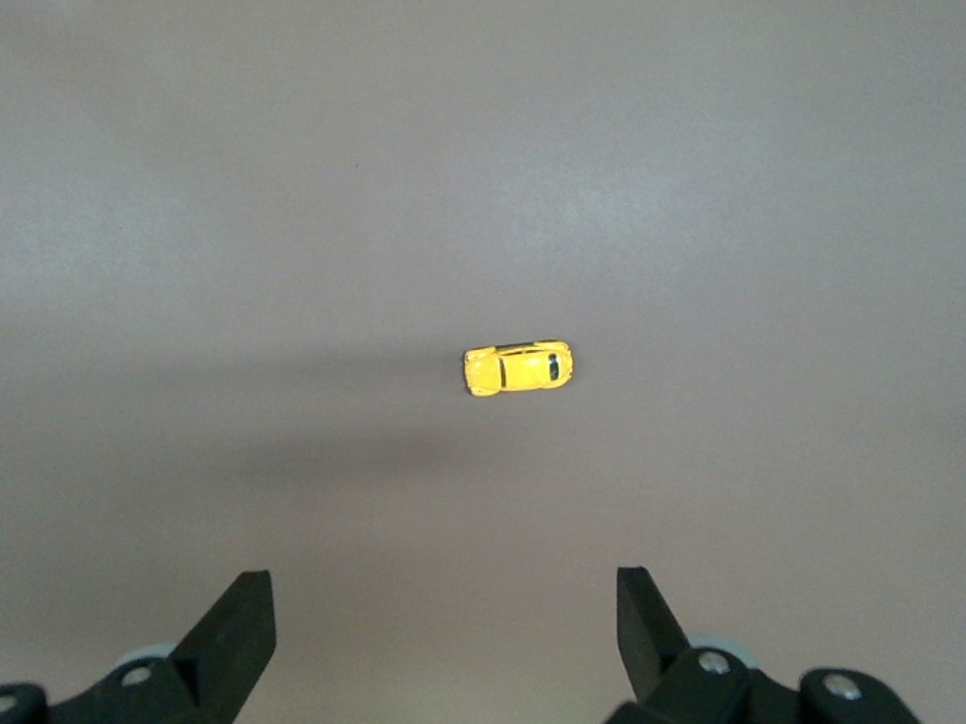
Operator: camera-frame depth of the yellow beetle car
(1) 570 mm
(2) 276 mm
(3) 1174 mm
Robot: 1
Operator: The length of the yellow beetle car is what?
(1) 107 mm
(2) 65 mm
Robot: 1
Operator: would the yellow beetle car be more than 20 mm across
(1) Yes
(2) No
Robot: 1
